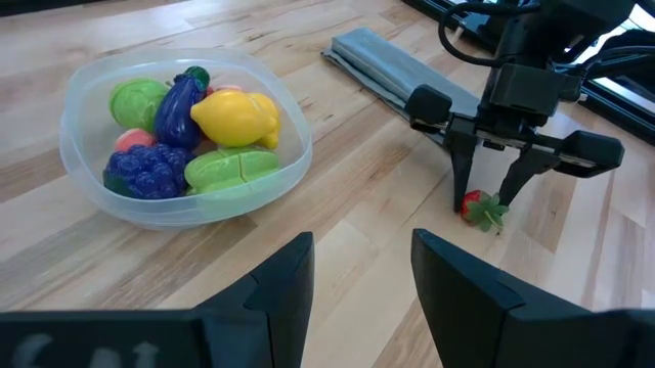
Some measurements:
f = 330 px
### Say right or left: which way should the dark purple aubergine @ x=178, y=108 move to be centred horizontally in this photo? Format: JSON
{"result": "right"}

### Answer right or left: which side of the gripper is the yellow lemon @ x=237, y=116 on in the image? Format: JSON
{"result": "left"}

